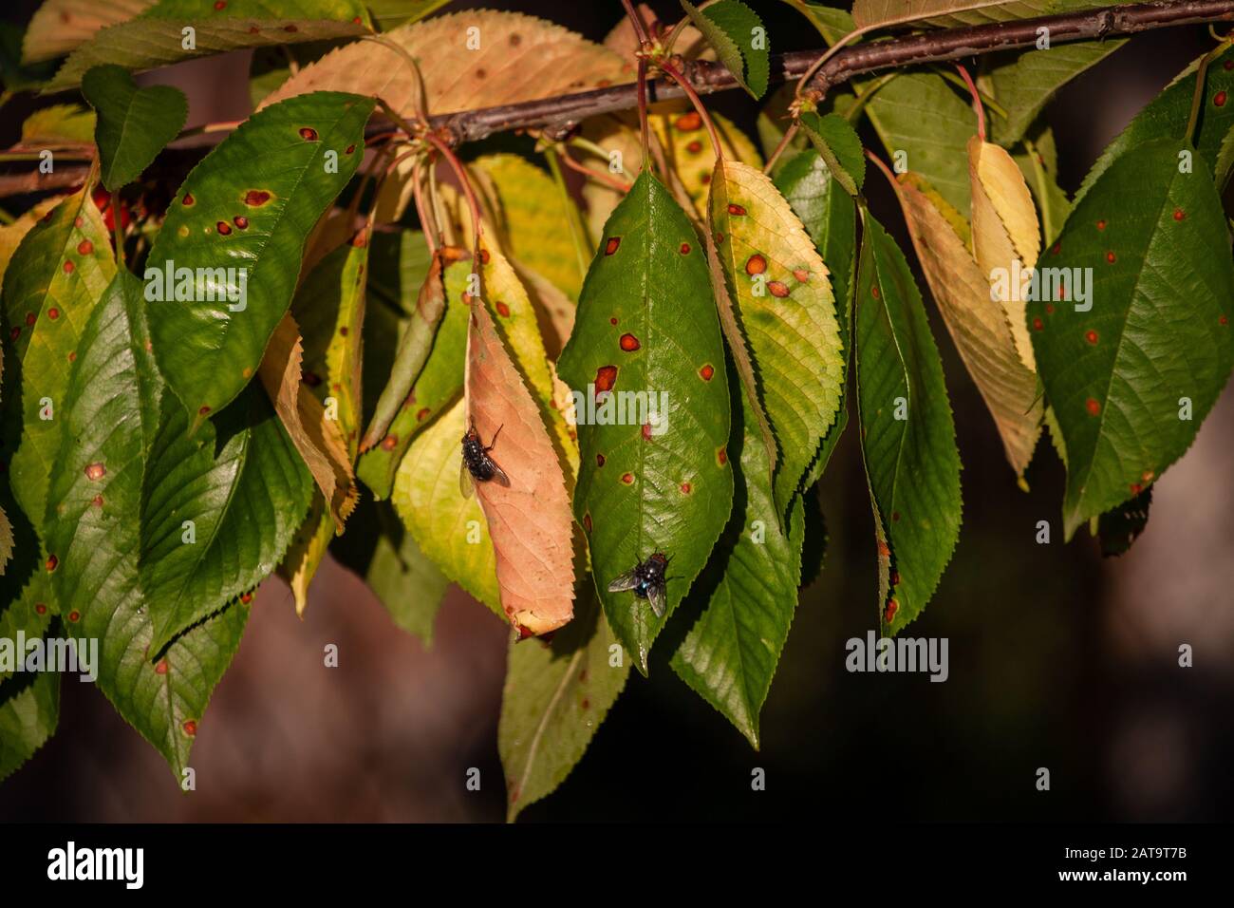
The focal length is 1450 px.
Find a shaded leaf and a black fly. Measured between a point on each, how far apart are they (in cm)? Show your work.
Shaded leaf: at (658, 367), depth ≈ 23.5 cm
Black fly: at (479, 463), depth ≈ 24.9 cm
Difference across the image ≈ 3.4 cm
Depth difference = 24.9 − 23.5 = 1.4 cm
Distance = √(difference across the image² + depth difference²) = √(3.4² + 1.4²) = 3.7 cm
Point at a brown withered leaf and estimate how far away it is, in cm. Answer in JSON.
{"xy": [465, 62], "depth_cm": 28.8}
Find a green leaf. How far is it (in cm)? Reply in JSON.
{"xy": [114, 535], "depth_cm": 26.0}
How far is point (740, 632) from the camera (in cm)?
25.2
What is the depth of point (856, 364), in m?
0.24
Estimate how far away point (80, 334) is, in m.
0.27
